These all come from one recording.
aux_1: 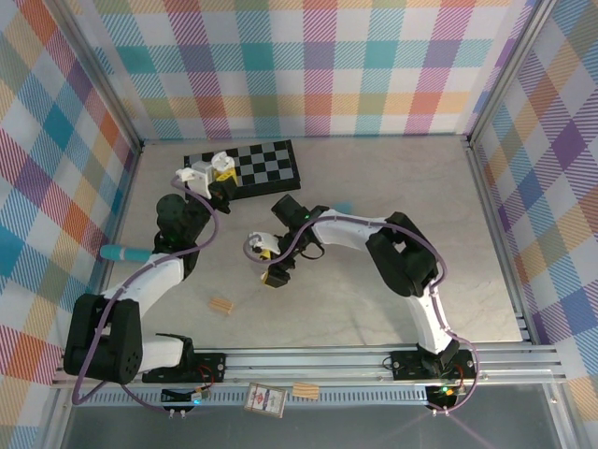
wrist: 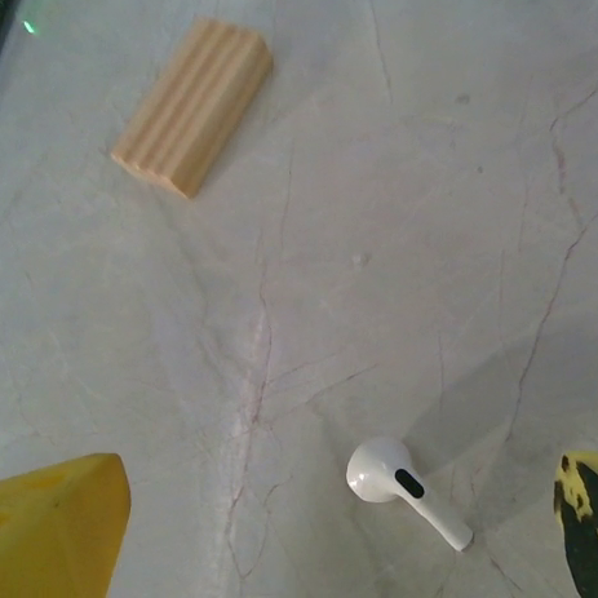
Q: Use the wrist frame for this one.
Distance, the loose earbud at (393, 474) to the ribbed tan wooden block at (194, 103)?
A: 0.133 m
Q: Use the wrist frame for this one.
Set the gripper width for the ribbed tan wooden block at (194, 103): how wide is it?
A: 0.032 m
